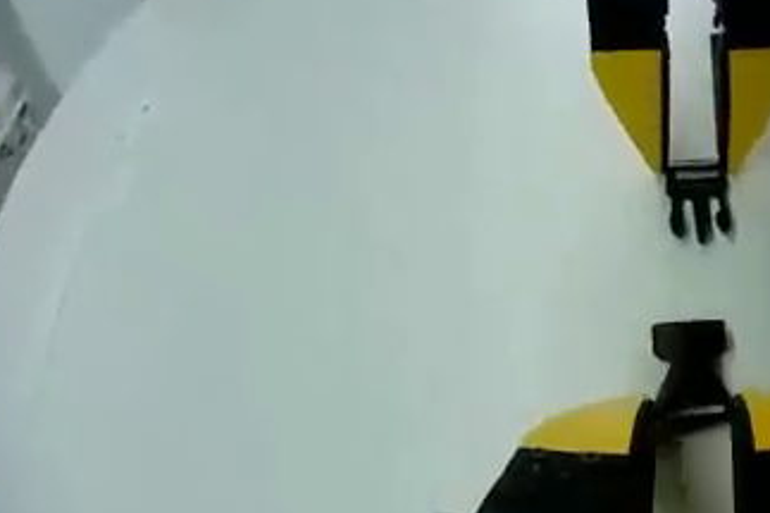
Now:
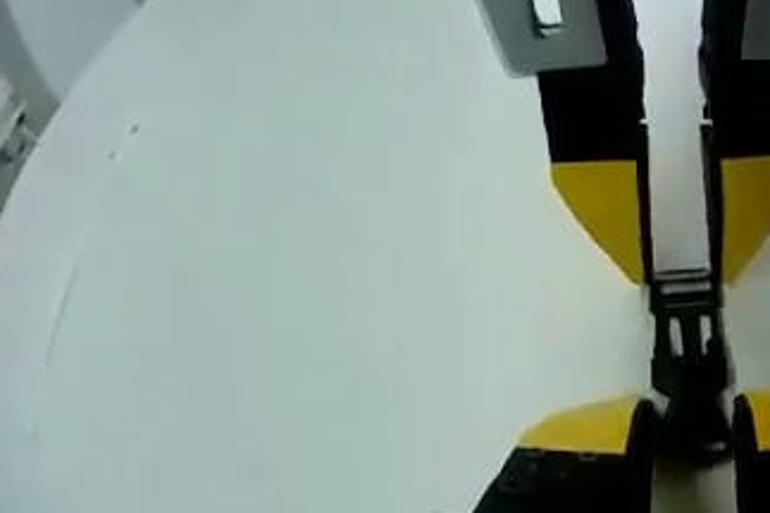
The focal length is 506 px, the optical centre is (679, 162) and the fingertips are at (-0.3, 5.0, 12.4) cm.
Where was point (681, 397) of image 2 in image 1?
[682, 363]
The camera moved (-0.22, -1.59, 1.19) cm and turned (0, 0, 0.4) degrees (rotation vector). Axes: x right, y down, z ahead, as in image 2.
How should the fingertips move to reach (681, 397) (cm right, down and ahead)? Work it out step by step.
Match in image 1: (682, 363)
Lens distortion: too large to triangulate
Depth ≈ 12.3 cm
Right of the camera ≈ 0.1 cm
Down from the camera ≈ 6.1 cm
Offset = (right, down, depth) - fingertips = (0.1, 6.1, 12.3) - (-0.3, 5.0, 12.4) = (0.4, 1.1, -0.1) cm
If I closed now, would that point be between the fingertips? maybe
